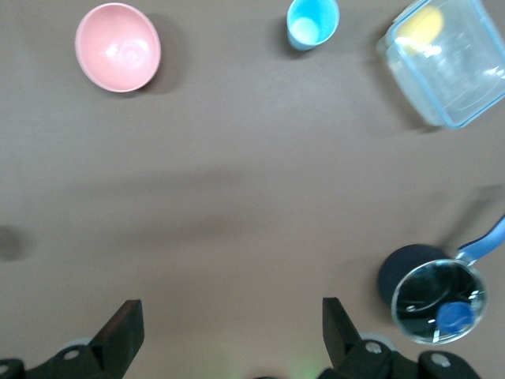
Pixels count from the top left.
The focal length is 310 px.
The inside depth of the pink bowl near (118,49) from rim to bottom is 42 millimetres.
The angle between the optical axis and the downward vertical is 12°.
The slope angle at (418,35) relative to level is 14°.
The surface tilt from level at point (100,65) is 47°.
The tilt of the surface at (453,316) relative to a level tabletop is 3°.
